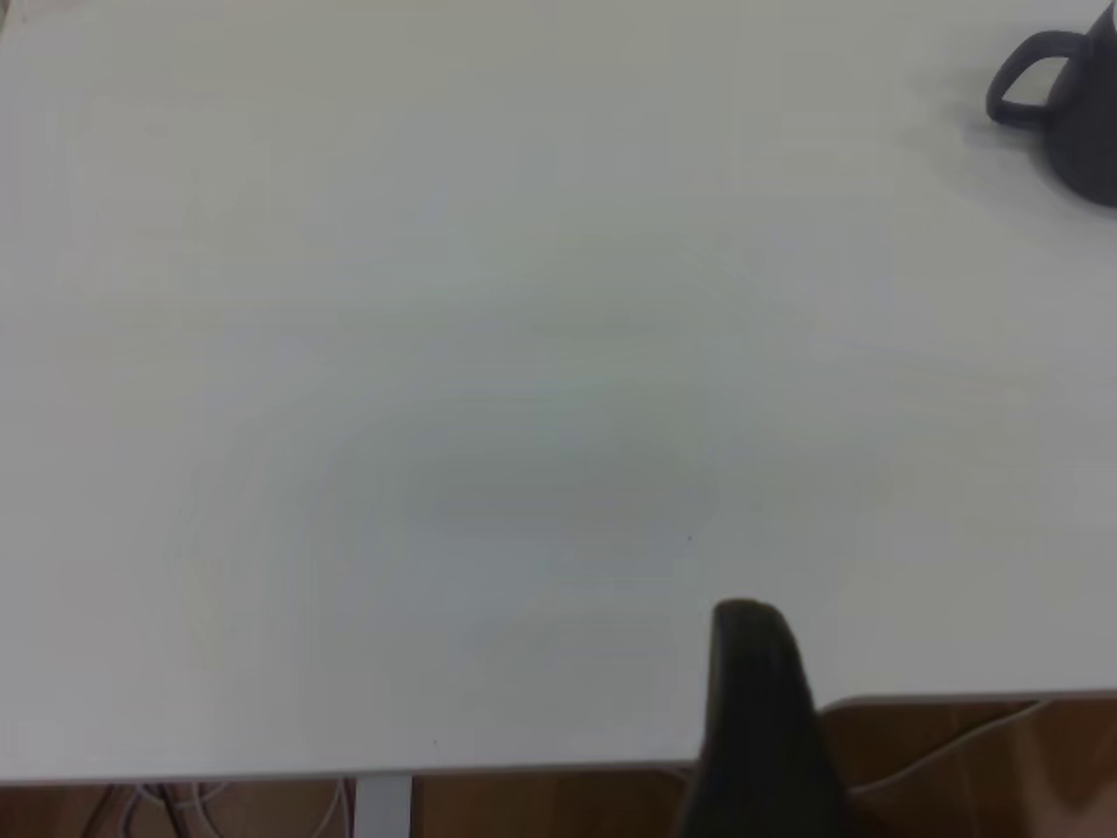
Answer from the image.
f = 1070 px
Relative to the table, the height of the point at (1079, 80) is 2.4 inches.
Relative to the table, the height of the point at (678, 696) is 0.0 inches.
